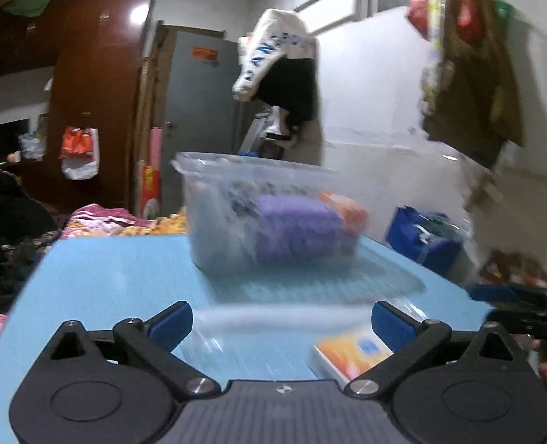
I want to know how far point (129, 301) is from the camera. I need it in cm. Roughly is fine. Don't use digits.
Twenty-three centimetres
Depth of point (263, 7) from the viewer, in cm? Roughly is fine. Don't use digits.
Two hundred twelve centimetres
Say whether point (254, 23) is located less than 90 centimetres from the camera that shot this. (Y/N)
N
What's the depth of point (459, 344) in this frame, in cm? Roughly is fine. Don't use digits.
Seven centimetres
